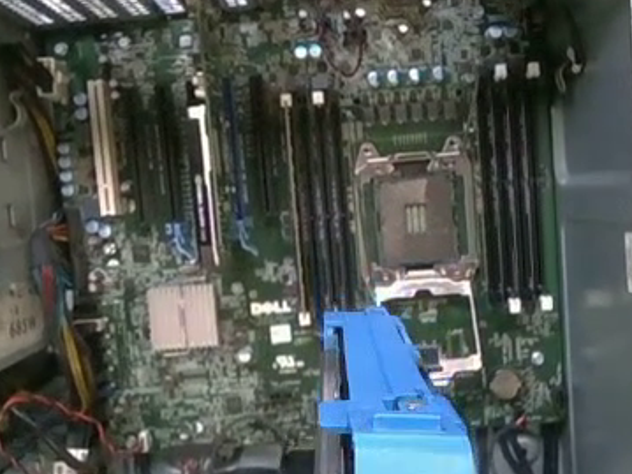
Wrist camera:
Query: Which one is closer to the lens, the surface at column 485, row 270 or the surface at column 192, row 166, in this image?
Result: the surface at column 192, row 166
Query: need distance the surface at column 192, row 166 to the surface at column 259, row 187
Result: approx. 7.5 cm
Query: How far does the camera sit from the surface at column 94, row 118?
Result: approx. 45.1 cm
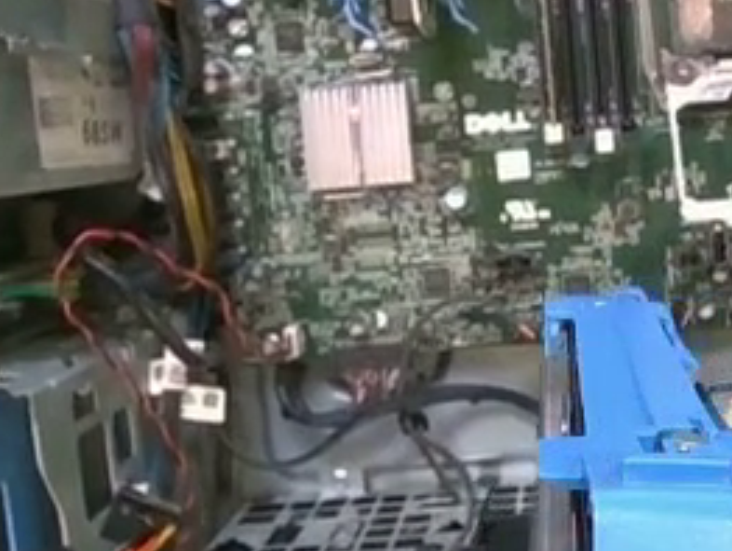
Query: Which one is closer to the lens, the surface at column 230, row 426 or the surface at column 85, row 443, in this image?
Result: the surface at column 85, row 443
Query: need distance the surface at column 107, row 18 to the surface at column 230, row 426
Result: approx. 18.4 cm
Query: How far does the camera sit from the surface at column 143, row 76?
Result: approx. 40.4 cm
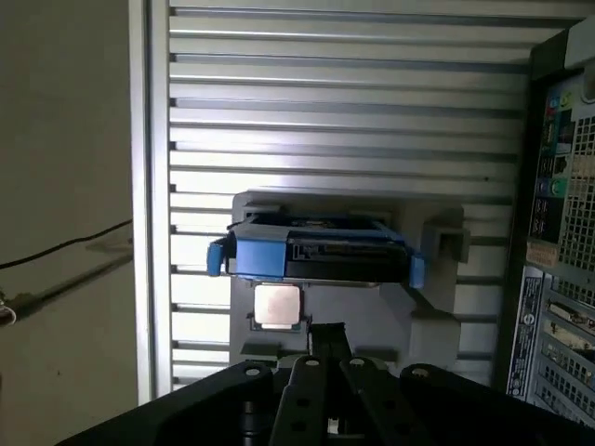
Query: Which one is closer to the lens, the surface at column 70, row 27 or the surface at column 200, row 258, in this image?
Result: the surface at column 200, row 258
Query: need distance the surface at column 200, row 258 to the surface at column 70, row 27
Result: approx. 114.5 cm
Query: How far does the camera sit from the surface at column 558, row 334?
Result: approx. 28.9 cm
